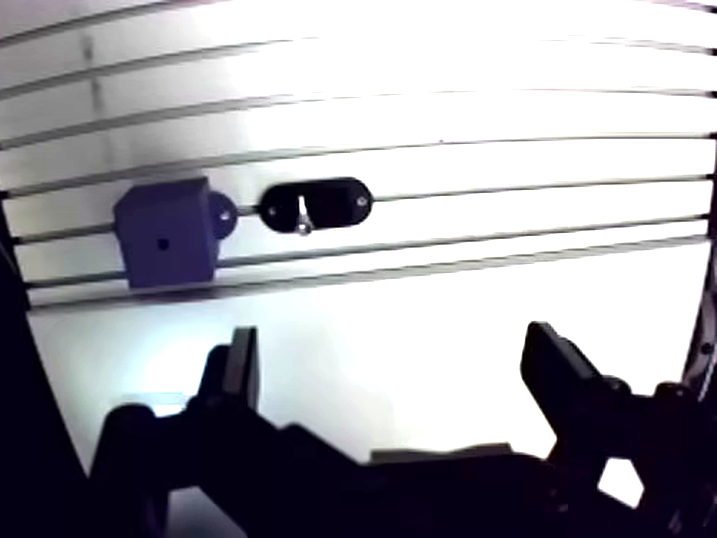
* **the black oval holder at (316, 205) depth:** 49.7cm
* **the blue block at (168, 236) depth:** 43.1cm
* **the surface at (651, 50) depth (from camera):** 49.6cm
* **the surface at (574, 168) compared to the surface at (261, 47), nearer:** the surface at (261, 47)
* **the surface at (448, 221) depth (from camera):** 53.7cm
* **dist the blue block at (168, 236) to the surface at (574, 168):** 40.4cm
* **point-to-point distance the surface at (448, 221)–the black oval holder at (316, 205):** 13.3cm
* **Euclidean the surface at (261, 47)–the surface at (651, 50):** 40.7cm
